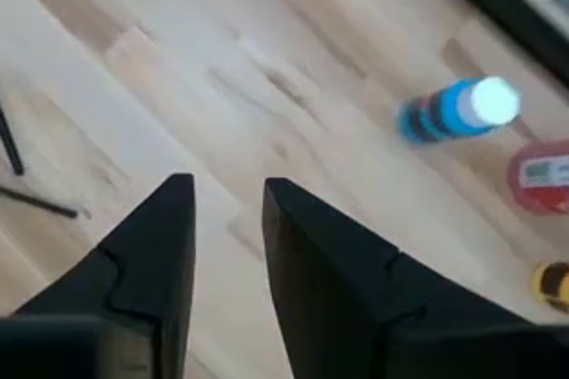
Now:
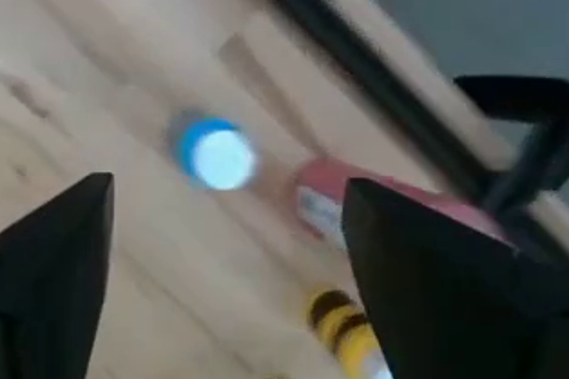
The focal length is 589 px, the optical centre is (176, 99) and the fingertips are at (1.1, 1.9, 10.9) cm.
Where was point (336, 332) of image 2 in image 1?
out of view
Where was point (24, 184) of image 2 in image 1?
[283, 160]
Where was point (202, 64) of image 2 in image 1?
[426, 62]
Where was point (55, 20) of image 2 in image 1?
[306, 27]
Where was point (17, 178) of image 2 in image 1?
[276, 155]
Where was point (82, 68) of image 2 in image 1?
[328, 64]
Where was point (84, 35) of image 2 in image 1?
[329, 38]
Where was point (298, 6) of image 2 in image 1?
[506, 14]
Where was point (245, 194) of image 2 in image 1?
[471, 177]
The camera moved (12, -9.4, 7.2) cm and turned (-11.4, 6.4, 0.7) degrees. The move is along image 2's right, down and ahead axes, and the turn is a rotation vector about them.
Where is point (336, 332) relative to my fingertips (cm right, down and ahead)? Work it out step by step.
Same point in image 1: out of view, so can't triangulate
Estimated depth ~ 32.8 cm
Right of the camera = (x - centre x) * depth / focal length = (336 - 176) * 32.8 / 589 = 8.9 cm
Down from the camera = (y - centre y) * depth / focal length = (332 - 99) * 32.8 / 589 = 13.0 cm
From the fingertips = (right, down, depth) - fingertips = (8.9, 13.0, 32.8) - (1.1, 1.9, 10.9) = (7.8, 11.1, 21.9) cm
Is that point where the fingertips would close? no
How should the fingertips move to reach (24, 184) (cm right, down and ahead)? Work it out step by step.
Same point in image 1: (283, 160)
Lens distortion: small
With the camera's turn undone = (283, 160) rotated by (11.4, -6.4, -0.7) degrees = (216, 41)
Shift in x = 216 - 24 = 192 px
Pixels from centre = 216 - 176 = 40 px
Depth = (focal length * move right - pixels from centre * move ahead) / shift = (589 * 12 - 40 * 7.2) / 192 = (7068 - 288) / 192 = 6780 / 192 = 35.3 cm
Right of the camera = (x - centre x) * depth / focal length = (24 - 176) * 35.3 / 589 = -9.1 cm
Down from the camera = (y - centre y) * depth / focal length = (184 - 99) * 35.3 / 589 = 5.1 cm
From the fingertips = (right, down, depth) - fingertips = (-9.1, 5.1, 35.3) - (1.1, 1.9, 10.9) = (-10.2, 3.2, 24.4) cm
Is that point where the fingertips would close? no
